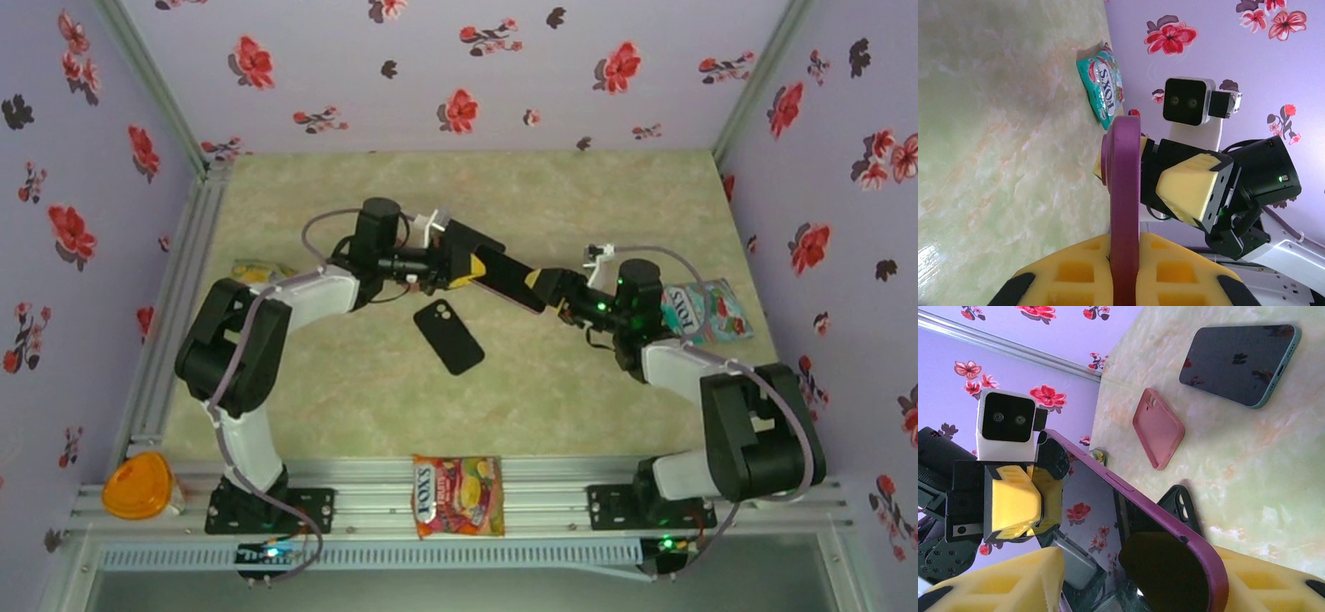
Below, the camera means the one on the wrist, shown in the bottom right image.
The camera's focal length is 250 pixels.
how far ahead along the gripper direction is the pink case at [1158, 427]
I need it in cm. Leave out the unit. 30
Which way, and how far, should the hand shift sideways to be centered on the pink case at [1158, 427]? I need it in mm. right 51
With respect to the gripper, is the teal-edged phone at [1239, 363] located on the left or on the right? right
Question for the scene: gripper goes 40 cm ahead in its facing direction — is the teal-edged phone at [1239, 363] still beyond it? No.
